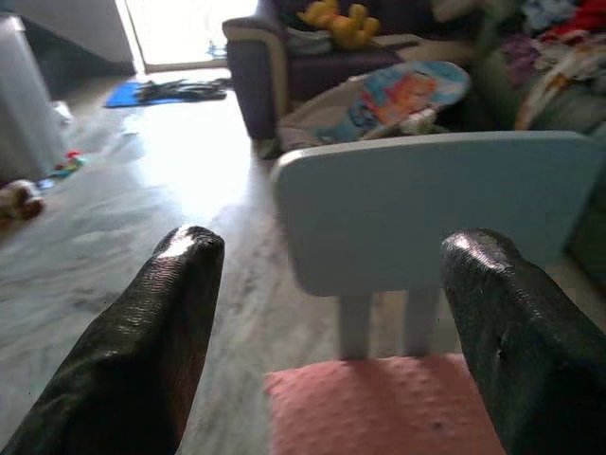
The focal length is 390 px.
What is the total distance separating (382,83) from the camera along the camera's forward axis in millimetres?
1449

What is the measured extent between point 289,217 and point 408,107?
1.095 metres

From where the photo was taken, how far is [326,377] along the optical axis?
513 mm

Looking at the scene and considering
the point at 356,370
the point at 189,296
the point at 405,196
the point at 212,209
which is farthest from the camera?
the point at 212,209

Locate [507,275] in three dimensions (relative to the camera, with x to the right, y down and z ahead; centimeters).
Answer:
(3.8, 0.9, 7.3)

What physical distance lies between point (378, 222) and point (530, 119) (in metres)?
0.936

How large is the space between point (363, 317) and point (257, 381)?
481 millimetres

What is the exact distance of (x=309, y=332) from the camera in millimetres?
986

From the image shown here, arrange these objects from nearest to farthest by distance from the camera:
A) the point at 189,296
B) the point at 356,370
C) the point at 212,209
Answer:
the point at 189,296 → the point at 356,370 → the point at 212,209

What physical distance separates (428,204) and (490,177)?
0.233ft

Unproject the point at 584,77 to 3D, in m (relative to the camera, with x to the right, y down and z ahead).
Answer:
(0.734, -0.406, 1.020)

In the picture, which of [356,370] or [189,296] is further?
[356,370]

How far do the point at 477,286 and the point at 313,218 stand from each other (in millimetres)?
350

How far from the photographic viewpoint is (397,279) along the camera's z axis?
484 millimetres

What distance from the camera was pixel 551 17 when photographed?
3.861ft

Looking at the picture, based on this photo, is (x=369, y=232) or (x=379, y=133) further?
(x=379, y=133)

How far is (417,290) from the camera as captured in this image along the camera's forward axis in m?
0.510

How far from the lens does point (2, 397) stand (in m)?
0.876

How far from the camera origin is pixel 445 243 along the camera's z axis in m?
0.101

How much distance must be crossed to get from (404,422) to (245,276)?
2.413ft

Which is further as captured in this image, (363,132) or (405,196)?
(363,132)

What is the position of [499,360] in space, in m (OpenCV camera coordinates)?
(0.036, 0.025, 0.073)

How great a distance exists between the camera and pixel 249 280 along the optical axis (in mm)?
1116
